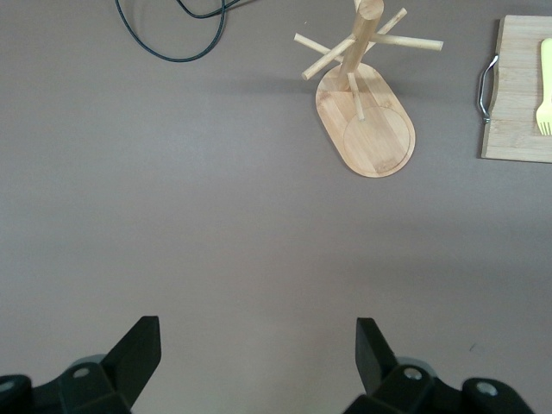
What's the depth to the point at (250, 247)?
65.6 cm or so.
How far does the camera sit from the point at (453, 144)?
About 60.3 cm.
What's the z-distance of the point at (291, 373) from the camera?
The depth is 67.3 cm.
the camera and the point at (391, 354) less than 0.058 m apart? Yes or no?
no
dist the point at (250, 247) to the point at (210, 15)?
I'd say 44.5 cm.
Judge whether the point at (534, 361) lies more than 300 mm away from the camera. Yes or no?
yes
